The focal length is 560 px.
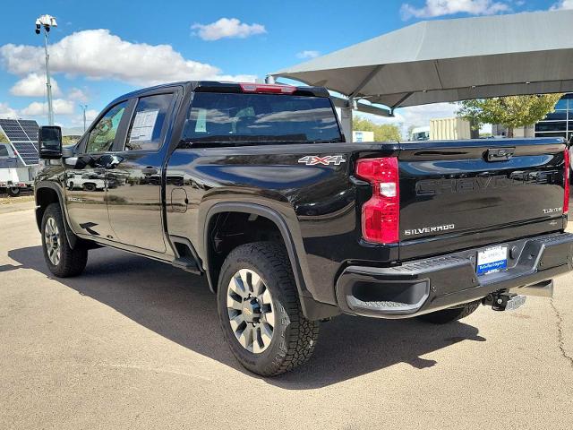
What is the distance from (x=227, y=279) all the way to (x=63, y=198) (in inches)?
120

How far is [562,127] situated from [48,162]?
152 ft

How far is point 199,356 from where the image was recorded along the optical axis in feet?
13.4

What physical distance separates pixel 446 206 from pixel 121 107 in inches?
135

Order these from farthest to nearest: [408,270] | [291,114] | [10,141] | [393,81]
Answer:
1. [10,141]
2. [393,81]
3. [291,114]
4. [408,270]

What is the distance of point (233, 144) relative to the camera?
182 inches

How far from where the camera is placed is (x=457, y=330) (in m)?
4.55

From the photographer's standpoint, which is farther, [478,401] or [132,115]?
[132,115]

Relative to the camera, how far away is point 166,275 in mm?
6695

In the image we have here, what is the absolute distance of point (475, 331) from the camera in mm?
4492

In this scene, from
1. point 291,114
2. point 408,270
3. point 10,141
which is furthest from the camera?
point 10,141

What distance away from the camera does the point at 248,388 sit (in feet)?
11.6

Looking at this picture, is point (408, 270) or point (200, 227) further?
point (200, 227)

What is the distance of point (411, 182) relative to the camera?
2988 mm

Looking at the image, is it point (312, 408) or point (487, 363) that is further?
point (487, 363)

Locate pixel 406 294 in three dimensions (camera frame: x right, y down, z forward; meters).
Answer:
(0.62, 0.41, 2.89)

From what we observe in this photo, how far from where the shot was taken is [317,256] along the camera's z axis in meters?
3.16

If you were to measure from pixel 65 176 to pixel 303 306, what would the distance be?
3706 mm

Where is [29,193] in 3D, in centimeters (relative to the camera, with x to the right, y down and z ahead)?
(-1030, -88, 2259)

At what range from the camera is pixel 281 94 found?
196 inches

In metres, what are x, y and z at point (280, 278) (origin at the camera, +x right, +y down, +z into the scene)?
(-0.04, 0.38, 3.42)

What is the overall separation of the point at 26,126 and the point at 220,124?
76.5 ft

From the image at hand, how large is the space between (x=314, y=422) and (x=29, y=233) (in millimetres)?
9397
